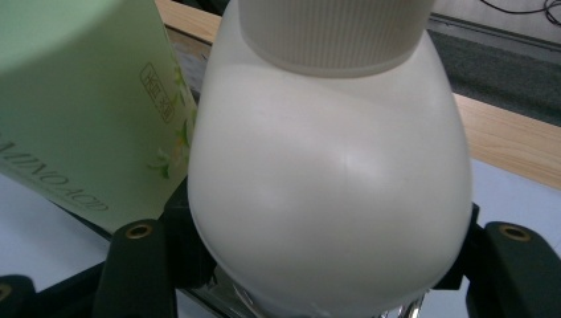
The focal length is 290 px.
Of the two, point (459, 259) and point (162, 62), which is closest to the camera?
point (459, 259)
